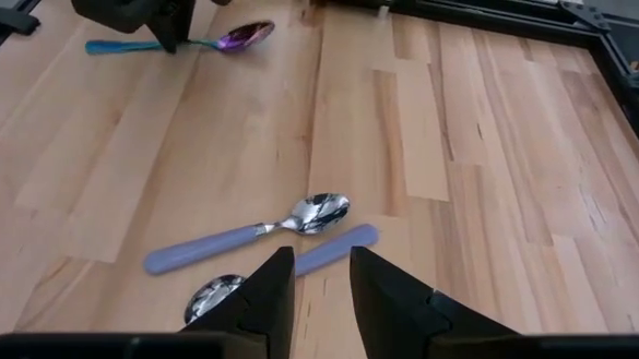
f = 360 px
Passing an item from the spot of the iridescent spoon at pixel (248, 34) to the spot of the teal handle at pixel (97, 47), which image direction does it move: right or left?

left

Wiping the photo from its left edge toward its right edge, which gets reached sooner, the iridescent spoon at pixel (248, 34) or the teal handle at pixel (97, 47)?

the teal handle

